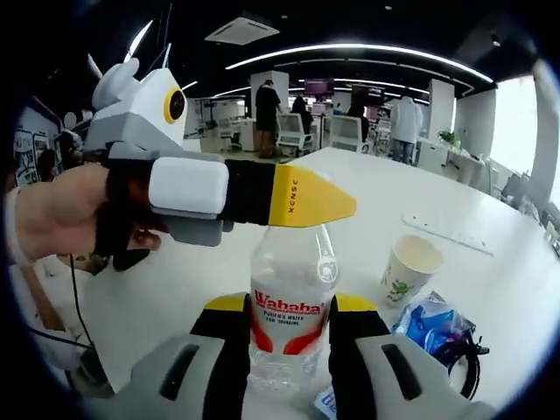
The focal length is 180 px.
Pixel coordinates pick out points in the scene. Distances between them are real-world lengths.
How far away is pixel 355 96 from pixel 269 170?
3.46 m

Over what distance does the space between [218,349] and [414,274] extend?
187 millimetres

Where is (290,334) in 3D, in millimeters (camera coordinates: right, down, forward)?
(1, 65, 83)

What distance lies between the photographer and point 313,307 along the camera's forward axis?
0.274ft

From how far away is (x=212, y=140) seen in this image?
14.297 ft

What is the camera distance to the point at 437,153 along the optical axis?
200.6cm

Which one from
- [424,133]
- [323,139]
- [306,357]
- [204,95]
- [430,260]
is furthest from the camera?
[204,95]

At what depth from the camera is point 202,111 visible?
4.34 meters

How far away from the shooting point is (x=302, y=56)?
11.946ft

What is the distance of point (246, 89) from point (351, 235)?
5.88m

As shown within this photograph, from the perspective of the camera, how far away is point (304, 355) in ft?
0.28

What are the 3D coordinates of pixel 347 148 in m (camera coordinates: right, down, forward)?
(0.773, -0.834, 2.201)

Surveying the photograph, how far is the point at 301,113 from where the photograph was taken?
2427mm

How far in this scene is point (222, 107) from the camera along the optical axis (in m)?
4.55

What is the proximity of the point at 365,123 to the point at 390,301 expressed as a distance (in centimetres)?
250.3

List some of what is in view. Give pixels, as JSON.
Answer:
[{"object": "clear water bottle", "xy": [290, 308]}]

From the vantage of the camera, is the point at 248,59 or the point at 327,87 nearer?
the point at 327,87
